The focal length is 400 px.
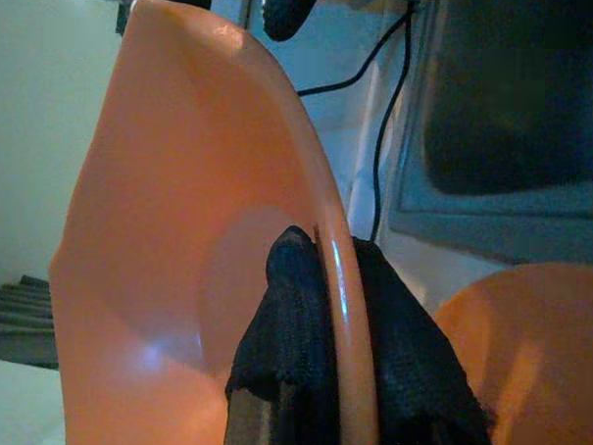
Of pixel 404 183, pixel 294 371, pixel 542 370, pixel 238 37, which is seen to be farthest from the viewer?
pixel 404 183

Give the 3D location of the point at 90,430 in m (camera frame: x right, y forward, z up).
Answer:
(-0.102, 0.197, -0.104)

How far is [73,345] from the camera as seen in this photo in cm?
21.4

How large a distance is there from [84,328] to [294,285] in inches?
7.56

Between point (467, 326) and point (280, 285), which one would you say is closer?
point (280, 285)

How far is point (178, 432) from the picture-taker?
18.8 cm

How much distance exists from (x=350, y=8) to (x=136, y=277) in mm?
398

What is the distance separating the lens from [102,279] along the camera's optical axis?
8.42 inches

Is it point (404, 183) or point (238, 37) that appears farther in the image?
point (404, 183)

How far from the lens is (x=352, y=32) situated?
47.5cm

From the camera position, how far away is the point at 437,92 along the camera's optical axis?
39.7 centimetres

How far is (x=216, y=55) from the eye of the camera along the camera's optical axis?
0.097 meters

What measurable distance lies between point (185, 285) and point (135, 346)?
47 mm

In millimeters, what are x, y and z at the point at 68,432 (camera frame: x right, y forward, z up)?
(-114, 197, -105)

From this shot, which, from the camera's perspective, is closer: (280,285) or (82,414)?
(280,285)

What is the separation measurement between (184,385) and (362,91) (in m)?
0.396

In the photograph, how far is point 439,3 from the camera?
1.312 ft

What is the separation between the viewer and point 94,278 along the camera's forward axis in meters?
0.215

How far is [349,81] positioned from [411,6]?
10.1 cm

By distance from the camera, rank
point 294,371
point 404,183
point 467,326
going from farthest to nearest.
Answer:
1. point 404,183
2. point 467,326
3. point 294,371

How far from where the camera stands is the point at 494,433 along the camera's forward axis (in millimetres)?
151

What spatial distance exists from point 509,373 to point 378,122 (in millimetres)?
372

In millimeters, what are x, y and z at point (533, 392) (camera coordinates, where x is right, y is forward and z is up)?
(82, 136, -59)
